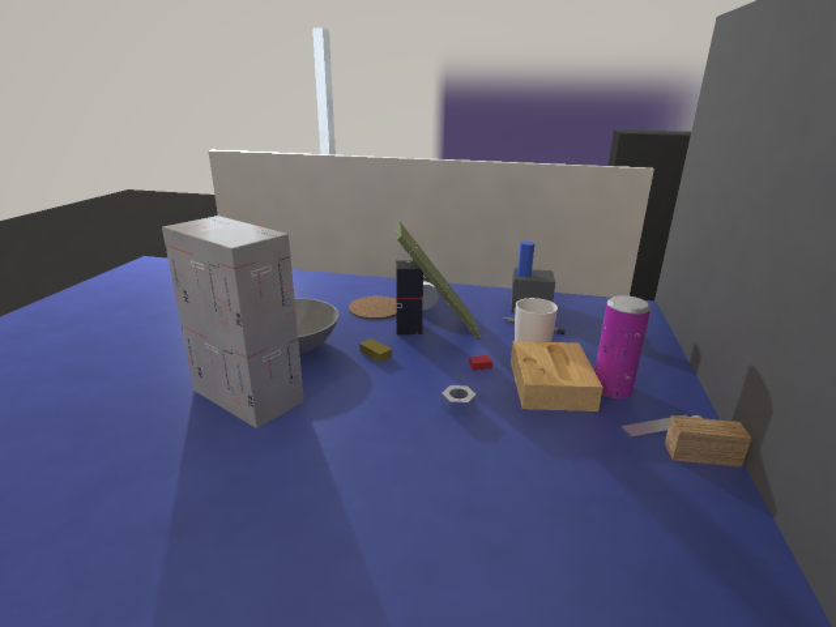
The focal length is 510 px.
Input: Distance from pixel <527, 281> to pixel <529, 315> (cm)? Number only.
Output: 18.1
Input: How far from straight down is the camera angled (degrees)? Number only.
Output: 66
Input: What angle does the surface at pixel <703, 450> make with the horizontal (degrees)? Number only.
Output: 90
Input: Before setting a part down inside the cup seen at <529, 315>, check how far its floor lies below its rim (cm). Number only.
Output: 7.7
